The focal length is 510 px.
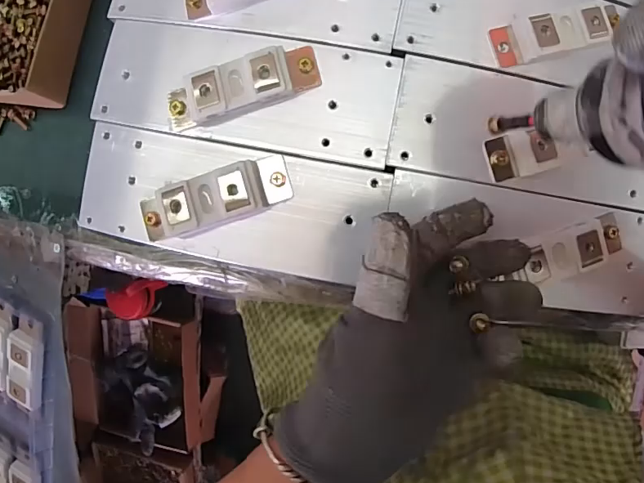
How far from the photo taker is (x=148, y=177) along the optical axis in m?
0.291

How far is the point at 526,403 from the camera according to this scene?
285 mm

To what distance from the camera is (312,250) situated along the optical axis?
0.285m

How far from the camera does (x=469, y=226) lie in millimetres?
238

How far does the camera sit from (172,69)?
0.945 feet

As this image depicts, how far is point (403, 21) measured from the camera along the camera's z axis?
10.66 inches

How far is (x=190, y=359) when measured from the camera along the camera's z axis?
0.776m

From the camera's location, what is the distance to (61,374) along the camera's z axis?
35.3 centimetres

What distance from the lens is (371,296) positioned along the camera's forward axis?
0.196 meters
